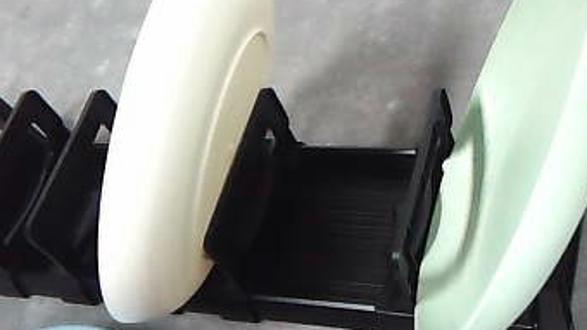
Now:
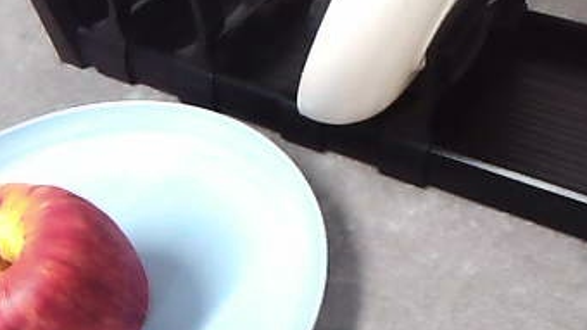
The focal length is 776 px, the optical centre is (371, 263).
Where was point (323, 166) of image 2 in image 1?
[183, 325]
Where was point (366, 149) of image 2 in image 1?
[209, 305]
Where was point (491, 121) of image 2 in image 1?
[296, 250]
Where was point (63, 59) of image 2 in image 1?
out of view
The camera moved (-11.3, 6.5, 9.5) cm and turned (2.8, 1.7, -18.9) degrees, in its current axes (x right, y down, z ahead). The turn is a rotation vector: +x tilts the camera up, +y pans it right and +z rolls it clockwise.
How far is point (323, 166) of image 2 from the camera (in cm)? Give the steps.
Same point in image 1: (183, 325)
Lens distortion: small
With the camera's turn undone = (183, 325) rotated by (-2.8, -1.7, 18.9) degrees = (142, 294)
Shift in x = 142 − 323 = -181 px
Pixels from centre = 142 − 371 = -229 px
Depth = (focal length × move right − pixels from centre × move ahead) / shift = (776 × (-11.3) − (-229) × 9.5) / (-181) = (-8768.8 − (-2175.5)) / (-181) = -6593.3 / (-181) = 36.4 cm
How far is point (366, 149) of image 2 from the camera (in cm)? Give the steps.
Same point in image 1: (209, 305)
Lens distortion: small
With the camera's turn undone = (209, 305) rotated by (-2.8, -1.7, 18.9) degrees = (174, 284)
Shift in x = 174 − 366 = -192 px
Pixels from centre = 174 − 371 = -197 px
Depth = (focal length × move right − pixels from centre × move ahead) / shift = (776 × (-11.3) − (-197) × 9.5) / (-192) = (-8768.8 − (-1871.5)) / (-192) = -6897.3 / (-192) = 35.9 cm
